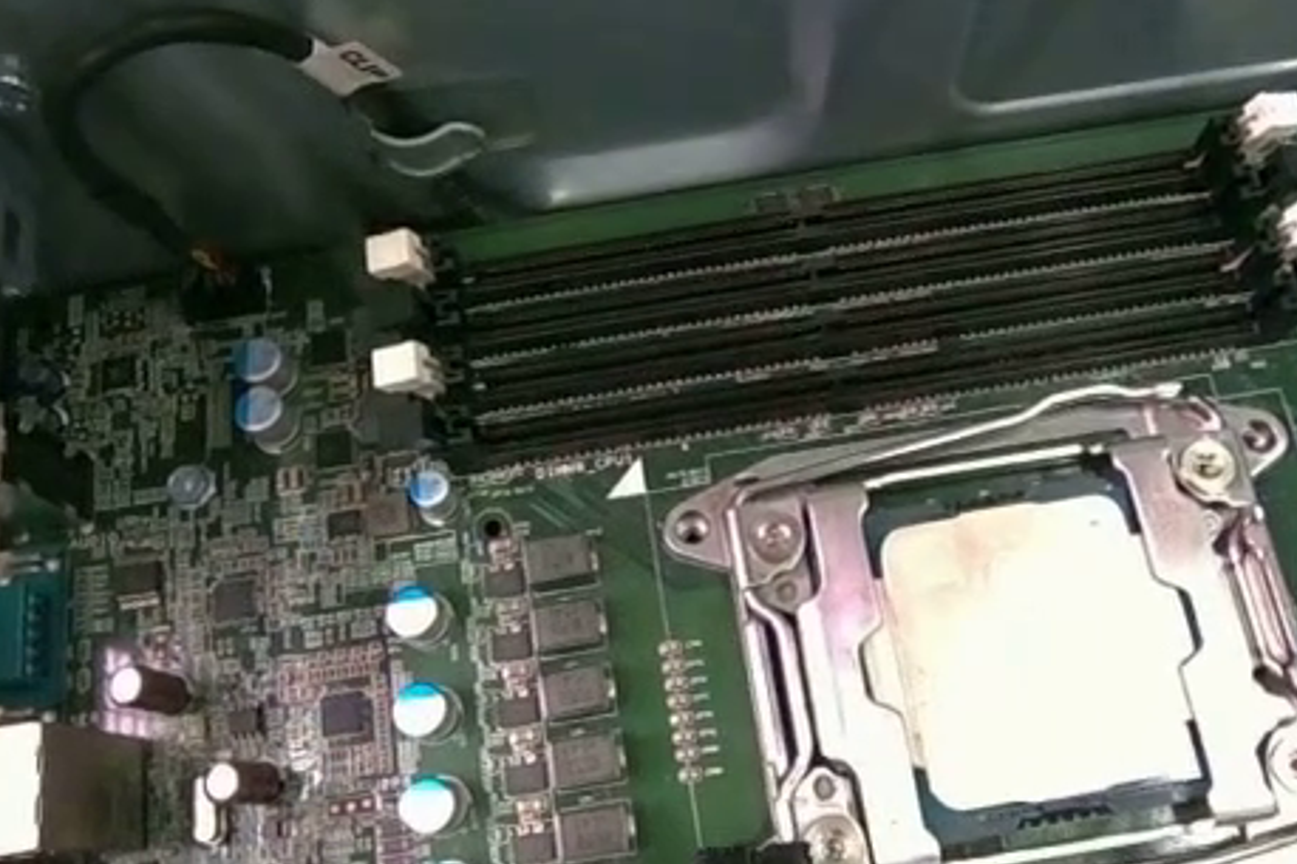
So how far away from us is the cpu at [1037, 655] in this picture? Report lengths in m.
around 0.167 metres
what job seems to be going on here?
working on the inside of a computer
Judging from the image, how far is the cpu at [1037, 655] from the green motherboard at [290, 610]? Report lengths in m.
around 0.118 metres
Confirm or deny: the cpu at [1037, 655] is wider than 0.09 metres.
no
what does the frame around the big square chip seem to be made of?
it looks like it's made of shiny metal.
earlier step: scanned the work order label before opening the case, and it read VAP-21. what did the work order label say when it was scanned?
the work order label said VAP-21.
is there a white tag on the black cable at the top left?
yes, there is
